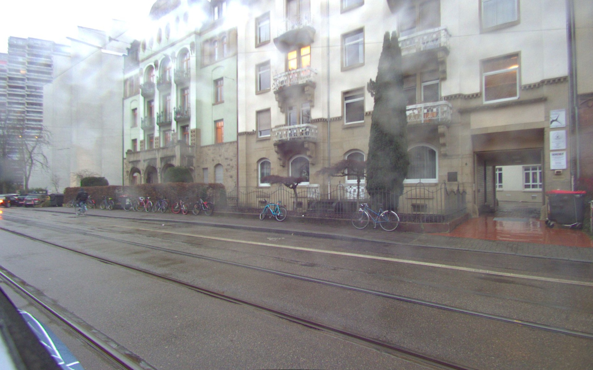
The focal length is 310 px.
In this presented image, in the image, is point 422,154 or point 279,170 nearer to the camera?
point 422,154

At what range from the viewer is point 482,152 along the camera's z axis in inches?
591

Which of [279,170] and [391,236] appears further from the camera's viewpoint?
[279,170]

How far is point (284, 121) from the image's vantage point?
2135 centimetres

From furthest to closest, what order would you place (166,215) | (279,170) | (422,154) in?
(279,170) > (166,215) > (422,154)

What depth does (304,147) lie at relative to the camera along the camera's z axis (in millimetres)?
20257

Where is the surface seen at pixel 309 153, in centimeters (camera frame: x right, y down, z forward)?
(113, -187, 1934)

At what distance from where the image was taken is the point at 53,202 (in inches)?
1311

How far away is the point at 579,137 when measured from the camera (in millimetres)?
12361

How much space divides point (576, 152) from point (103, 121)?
4686cm

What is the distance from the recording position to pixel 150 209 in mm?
20978

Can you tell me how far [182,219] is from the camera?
16162 mm

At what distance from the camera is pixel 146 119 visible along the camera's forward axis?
3155 centimetres

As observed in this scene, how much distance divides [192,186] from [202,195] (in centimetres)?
160

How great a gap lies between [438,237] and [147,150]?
3083cm

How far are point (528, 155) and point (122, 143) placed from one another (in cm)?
4407

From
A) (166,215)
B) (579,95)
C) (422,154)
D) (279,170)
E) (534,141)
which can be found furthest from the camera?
(279,170)

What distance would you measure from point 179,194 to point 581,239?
19.3m

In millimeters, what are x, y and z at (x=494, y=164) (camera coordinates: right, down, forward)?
(15228, -1453, 23127)

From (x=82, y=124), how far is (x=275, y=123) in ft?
126

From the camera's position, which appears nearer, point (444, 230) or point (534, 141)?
point (444, 230)

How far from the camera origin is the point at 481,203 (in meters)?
15.7

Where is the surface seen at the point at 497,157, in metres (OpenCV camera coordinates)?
(12.20, -1.55, 18.34)
